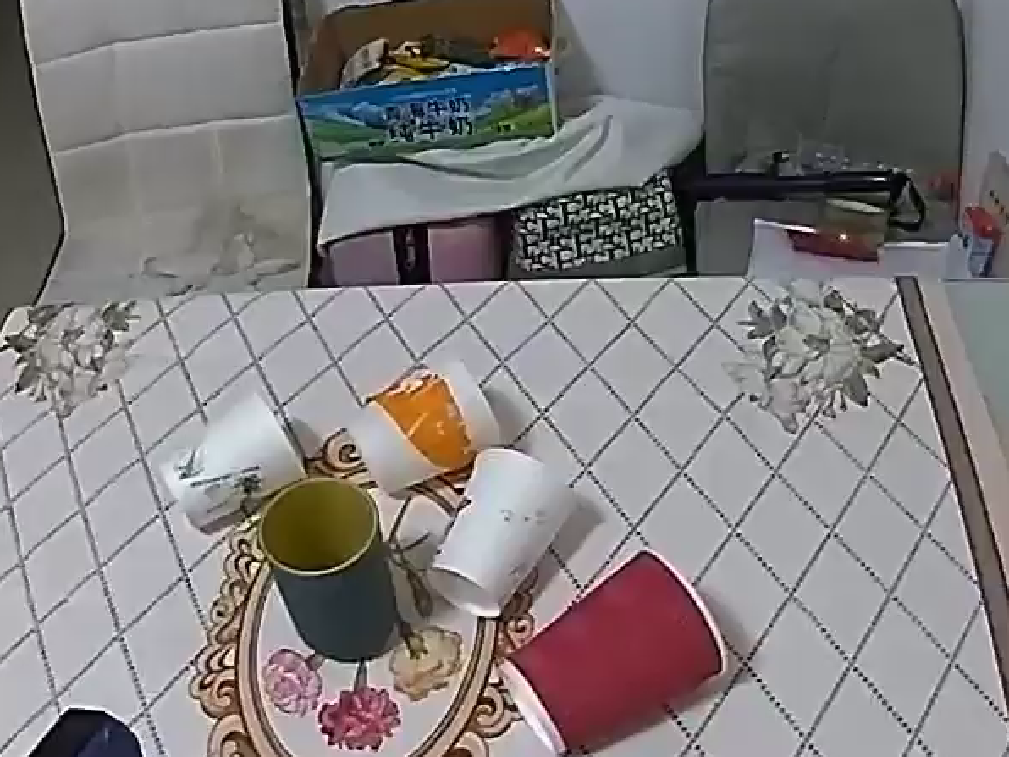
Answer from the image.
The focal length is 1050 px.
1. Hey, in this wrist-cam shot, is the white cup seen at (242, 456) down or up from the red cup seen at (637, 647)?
Up.
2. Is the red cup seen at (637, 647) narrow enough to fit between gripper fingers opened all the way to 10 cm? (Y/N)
Y.
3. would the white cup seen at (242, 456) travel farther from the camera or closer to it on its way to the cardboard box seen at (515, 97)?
Farther.
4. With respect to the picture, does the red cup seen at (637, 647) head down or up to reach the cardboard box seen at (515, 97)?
Up.
